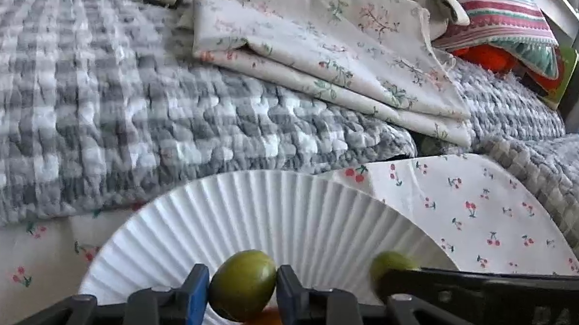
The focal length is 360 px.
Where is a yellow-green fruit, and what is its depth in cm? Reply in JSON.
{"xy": [241, 289], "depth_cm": 13.9}
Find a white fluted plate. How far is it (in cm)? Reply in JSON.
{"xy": [324, 228], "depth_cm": 21.1}
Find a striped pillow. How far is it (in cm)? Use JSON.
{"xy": [507, 19], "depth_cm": 41.0}
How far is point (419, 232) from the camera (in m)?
0.207
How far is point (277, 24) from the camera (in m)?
0.358
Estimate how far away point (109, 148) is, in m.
0.215
